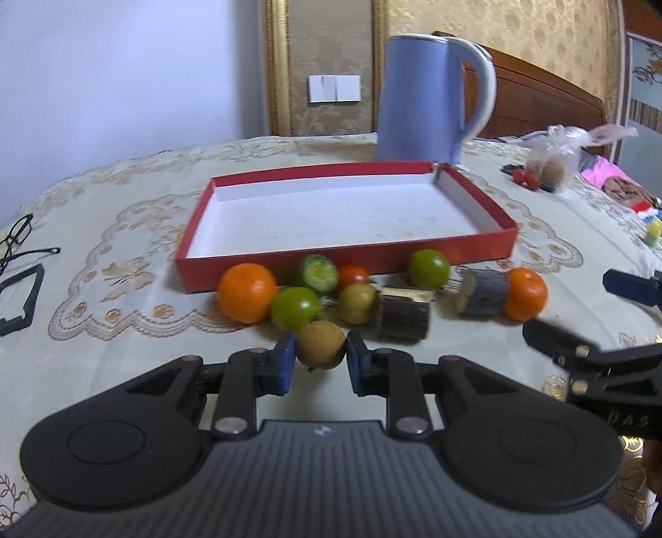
Prompt: Where in the image do you see a small tomato, and how far from the camera (in centimeters)?
Response: (353, 276), 21.4 cm

Prompt: Locate the plastic bag and estimate the distance from the camera (centimeters).
Response: (555, 153), 36.9 cm

Prompt: I'm wondering how far the blue kettle at pixel (418, 95) is from the surface at (177, 199).
Response: 36.7 cm

Prompt: Depth difference? the surface at (168, 155) vs. the surface at (426, 83).
Response: 21.4 cm

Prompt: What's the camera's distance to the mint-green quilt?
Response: The camera can't see the mint-green quilt from here.

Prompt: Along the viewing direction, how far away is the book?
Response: There isn't a book in this view.

